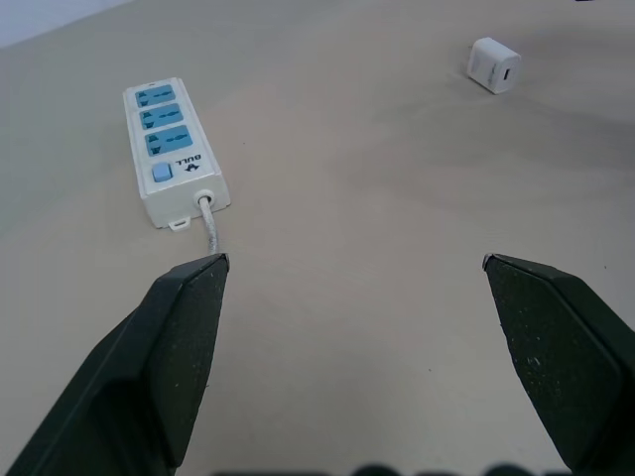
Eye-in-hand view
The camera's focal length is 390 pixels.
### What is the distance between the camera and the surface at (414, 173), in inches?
Around 12.2in

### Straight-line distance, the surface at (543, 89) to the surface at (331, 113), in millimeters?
Around 211mm

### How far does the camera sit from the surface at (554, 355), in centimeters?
Around 7.4cm

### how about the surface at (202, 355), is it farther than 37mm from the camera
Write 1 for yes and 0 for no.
1

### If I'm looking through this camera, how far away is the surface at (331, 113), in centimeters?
Around 37.4cm

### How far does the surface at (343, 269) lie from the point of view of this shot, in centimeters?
Around 25.3cm

